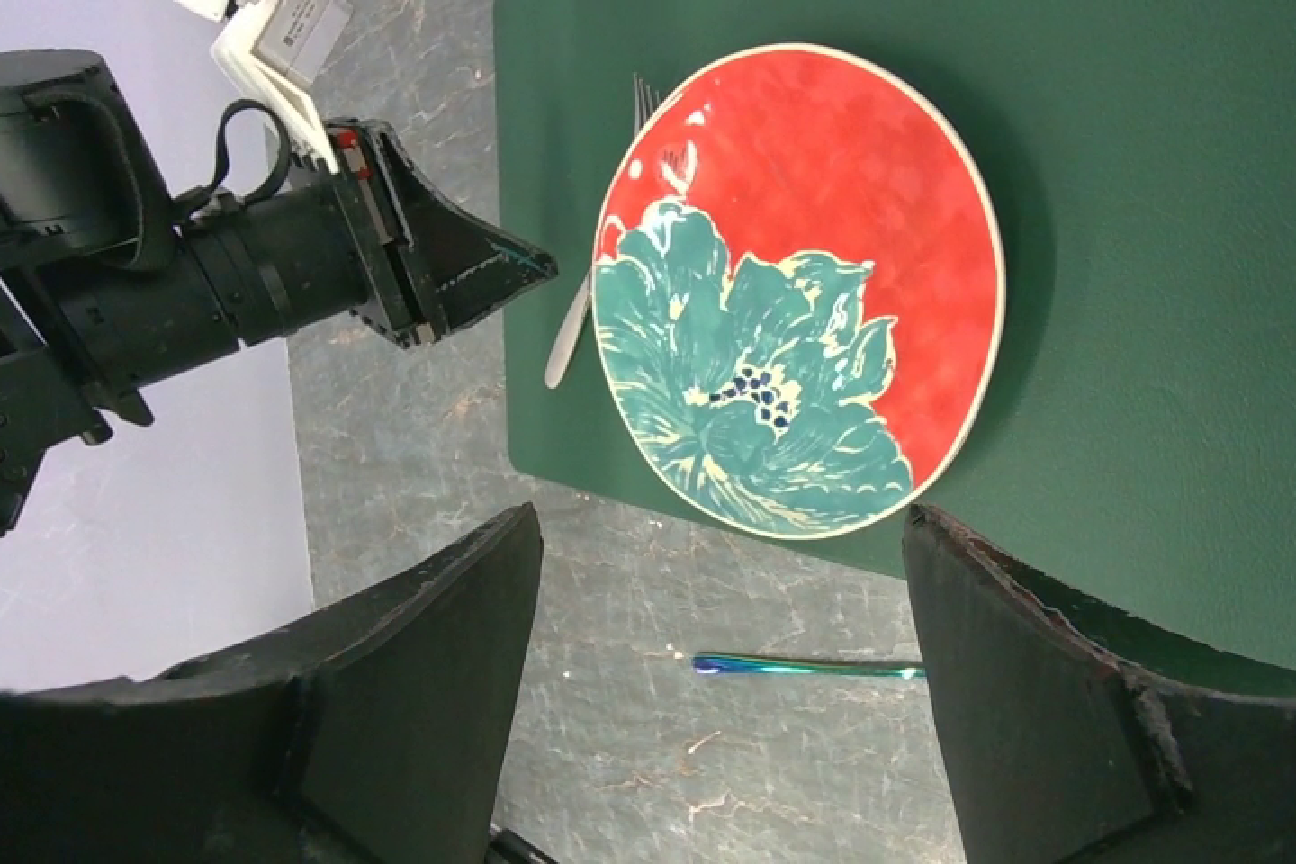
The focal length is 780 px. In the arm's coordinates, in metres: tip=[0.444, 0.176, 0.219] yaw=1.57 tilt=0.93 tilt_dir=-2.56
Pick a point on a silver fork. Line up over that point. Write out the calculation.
Silver fork: at (555, 373)
Spot straight below the gripper: (1033, 413)
Gap right in the picture ≈ -0.288 m
Gap up in the picture ≈ 0.005 m
Picture right, in the arm's axes = (cos(yaw), sin(yaw)) = (cos(1.57), sin(1.57)) = (0.001, 1.000)
Picture up, in the arm's axes = (-sin(yaw), cos(yaw)) = (-1.000, 0.001)
Move = gap right · picture right + gap up · picture up = -0.288 · (0.001, 1.000) + 0.005 · (-1.000, 0.001) = (-0.005, -0.288) m
New position = tip + move = (0.444, 0.176) + (-0.005, -0.288) = (0.439, -0.112) m
Length of the move = √((-0.005)² + (-0.288)²) = 0.288 m
Lined up before moving (within 0.02 m)? 0.288 ≥ 0.02, so no
